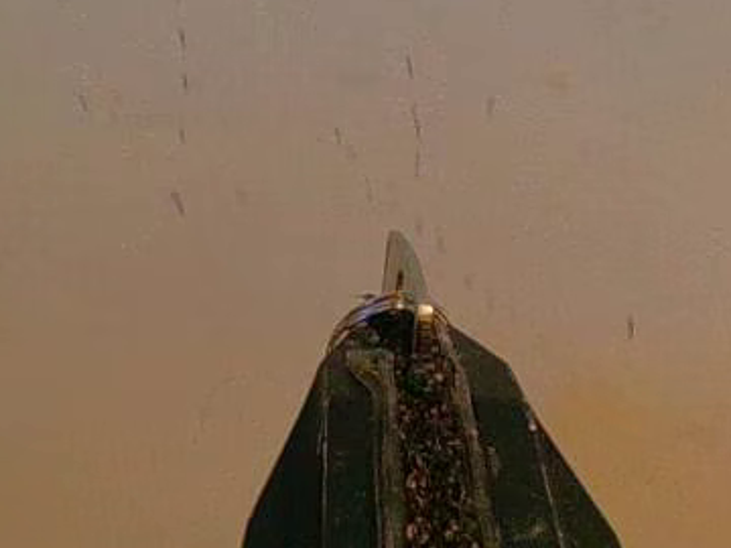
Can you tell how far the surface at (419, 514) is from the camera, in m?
Close to 0.073 meters.
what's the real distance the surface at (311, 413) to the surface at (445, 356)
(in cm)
I get 1.7 centimeters.
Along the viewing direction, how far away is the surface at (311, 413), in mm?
The camera is 87 millimeters from the surface at (311, 413).
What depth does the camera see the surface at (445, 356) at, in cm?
The surface at (445, 356) sits about 9.4 centimeters away.
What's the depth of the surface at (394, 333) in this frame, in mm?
Estimated at 98 millimeters.
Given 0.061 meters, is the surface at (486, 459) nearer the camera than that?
no
